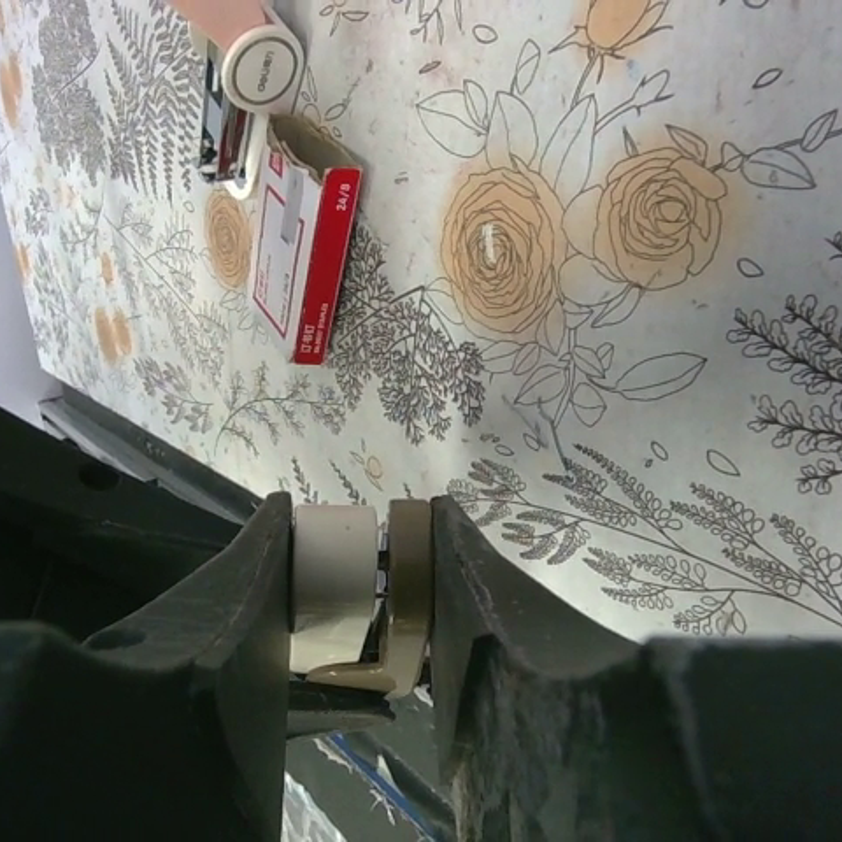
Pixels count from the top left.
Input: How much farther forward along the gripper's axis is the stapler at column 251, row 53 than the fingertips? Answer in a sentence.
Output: The remaining forward travel before the fingers are even with the stapler at column 251, row 53 is 12.3 centimetres.
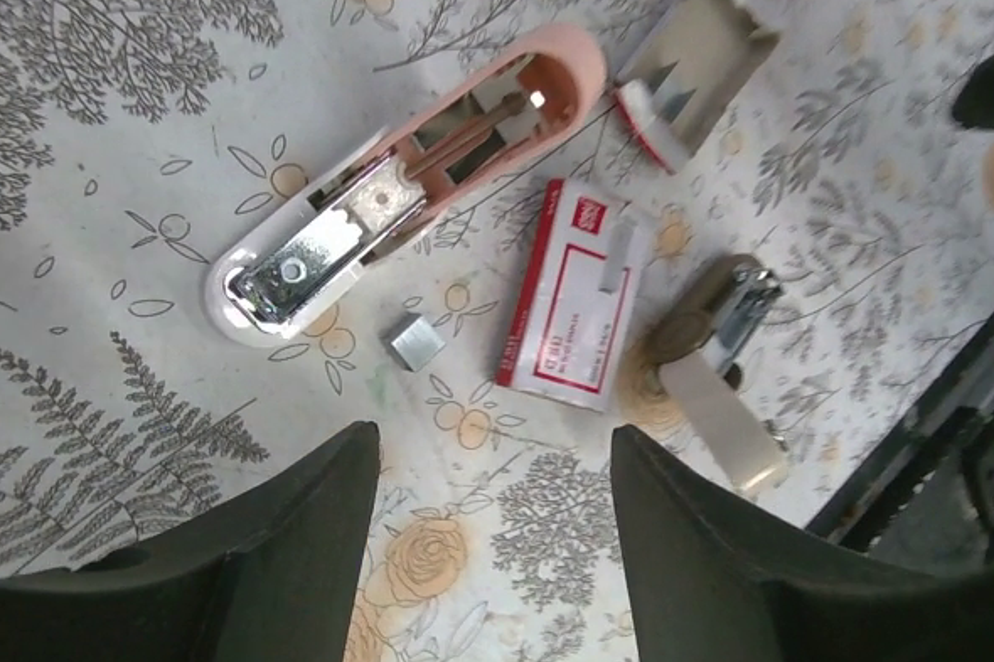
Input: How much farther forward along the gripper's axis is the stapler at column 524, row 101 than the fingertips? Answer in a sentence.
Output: The remaining forward travel before the fingers are even with the stapler at column 524, row 101 is 5.0 centimetres.
